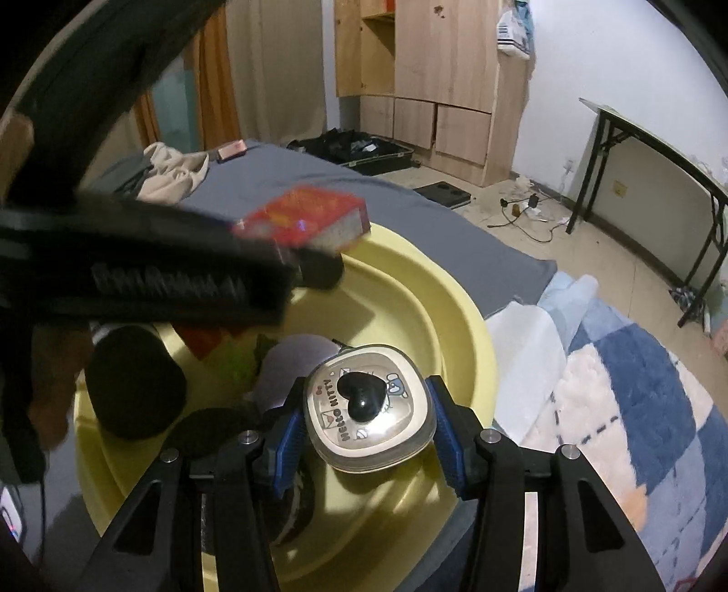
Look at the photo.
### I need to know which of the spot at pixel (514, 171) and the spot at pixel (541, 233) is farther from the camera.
spot at pixel (514, 171)

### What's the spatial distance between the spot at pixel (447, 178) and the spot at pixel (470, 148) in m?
0.25

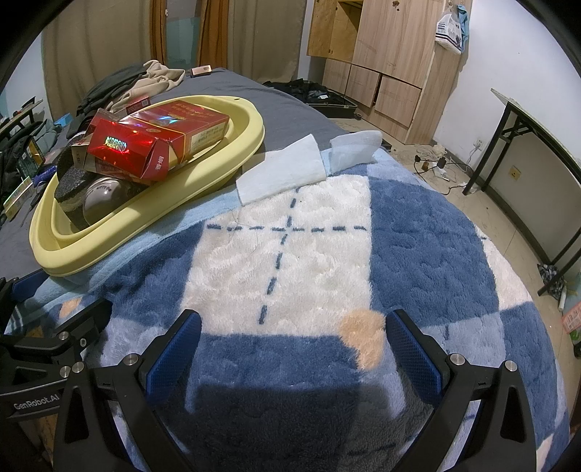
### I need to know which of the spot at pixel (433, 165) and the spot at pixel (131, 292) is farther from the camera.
spot at pixel (433, 165)

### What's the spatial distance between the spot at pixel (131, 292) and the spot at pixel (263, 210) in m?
0.11

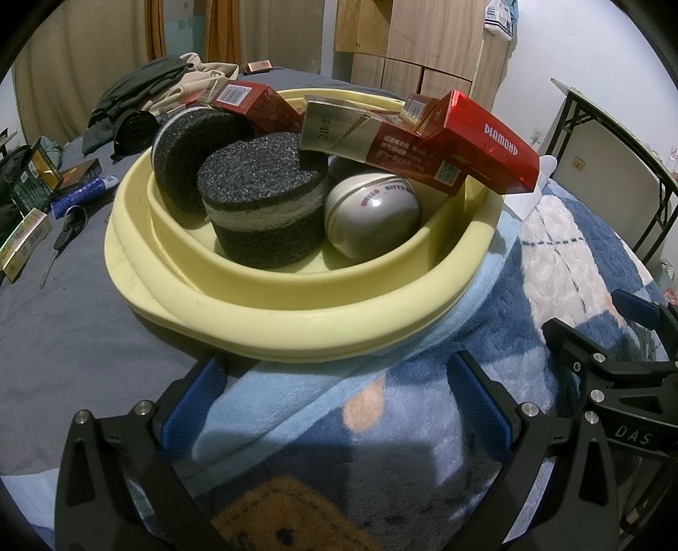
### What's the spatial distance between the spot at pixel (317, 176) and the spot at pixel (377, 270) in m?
0.04

